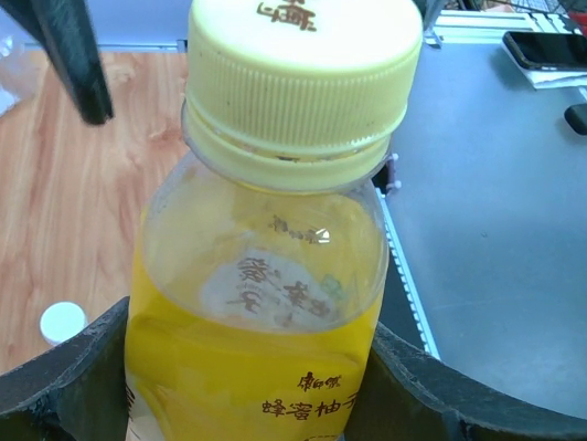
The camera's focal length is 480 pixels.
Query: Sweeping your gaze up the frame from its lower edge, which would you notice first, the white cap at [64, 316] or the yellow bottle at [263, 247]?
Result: the white cap
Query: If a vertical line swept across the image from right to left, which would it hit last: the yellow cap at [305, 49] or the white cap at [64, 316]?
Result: the white cap
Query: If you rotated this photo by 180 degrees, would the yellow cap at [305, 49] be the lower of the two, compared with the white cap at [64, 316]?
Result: yes
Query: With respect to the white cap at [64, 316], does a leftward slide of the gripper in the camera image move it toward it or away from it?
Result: toward it
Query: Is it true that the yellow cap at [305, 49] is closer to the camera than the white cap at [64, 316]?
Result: yes
